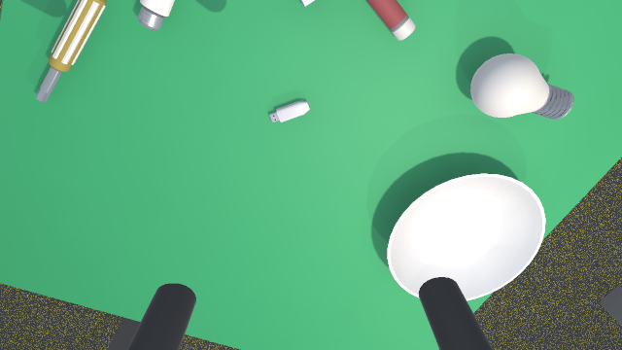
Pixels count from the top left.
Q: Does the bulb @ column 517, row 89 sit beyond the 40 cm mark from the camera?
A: no
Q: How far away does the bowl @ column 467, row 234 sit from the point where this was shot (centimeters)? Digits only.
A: 39.3
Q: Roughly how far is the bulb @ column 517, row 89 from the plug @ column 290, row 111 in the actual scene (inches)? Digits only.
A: 7.1
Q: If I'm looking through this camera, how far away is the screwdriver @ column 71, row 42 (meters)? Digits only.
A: 0.271
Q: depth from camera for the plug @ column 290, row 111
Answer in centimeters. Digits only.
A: 31.3
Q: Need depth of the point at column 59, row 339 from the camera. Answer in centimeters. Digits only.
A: 168.6
